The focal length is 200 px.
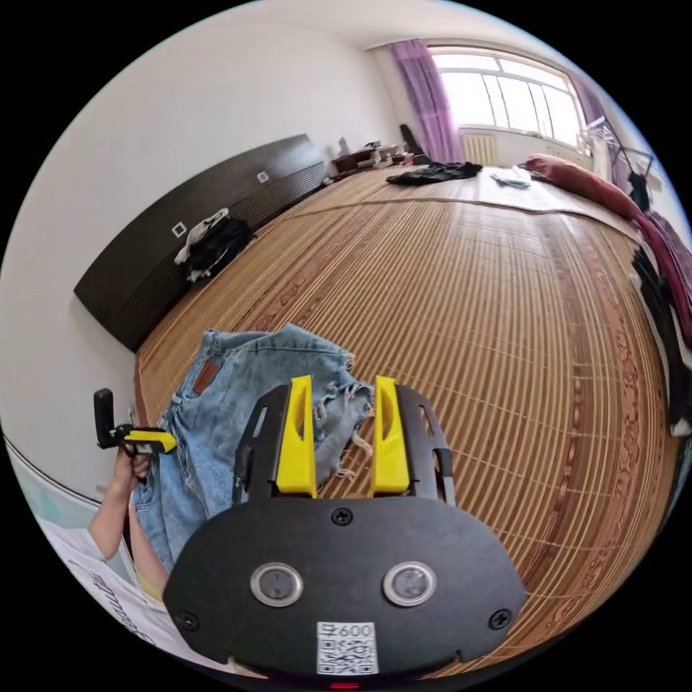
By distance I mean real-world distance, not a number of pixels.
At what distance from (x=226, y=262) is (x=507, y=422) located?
118.9 cm

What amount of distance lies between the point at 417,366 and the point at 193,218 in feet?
5.389

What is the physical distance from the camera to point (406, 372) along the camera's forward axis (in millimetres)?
268

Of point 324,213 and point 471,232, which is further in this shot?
point 324,213

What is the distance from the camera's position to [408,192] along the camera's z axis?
669 mm

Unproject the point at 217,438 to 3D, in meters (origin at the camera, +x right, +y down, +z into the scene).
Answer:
(-0.215, 0.138, 0.282)

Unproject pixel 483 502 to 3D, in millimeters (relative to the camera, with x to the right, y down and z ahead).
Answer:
(144, 153, 149)

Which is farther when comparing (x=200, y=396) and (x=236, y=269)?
(x=236, y=269)

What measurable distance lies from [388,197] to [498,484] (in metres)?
0.958

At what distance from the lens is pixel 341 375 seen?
0.275m

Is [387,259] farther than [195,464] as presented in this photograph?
Yes

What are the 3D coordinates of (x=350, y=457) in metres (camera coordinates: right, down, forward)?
(0.006, 0.124, 0.230)

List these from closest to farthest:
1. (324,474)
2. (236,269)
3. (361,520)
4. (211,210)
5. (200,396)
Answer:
(361,520) < (324,474) < (200,396) < (236,269) < (211,210)

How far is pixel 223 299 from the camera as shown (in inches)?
24.81

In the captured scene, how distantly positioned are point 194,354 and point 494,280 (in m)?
0.750

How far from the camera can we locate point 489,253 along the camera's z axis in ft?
1.105

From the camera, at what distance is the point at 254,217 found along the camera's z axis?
50.58 inches

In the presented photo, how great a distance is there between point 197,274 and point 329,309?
875mm

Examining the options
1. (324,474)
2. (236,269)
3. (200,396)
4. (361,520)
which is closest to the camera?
(361,520)

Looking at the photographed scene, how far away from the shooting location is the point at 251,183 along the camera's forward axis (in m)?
1.162

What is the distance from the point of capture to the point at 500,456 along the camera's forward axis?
168mm

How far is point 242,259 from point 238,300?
0.399m

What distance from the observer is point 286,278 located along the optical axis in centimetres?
53.6
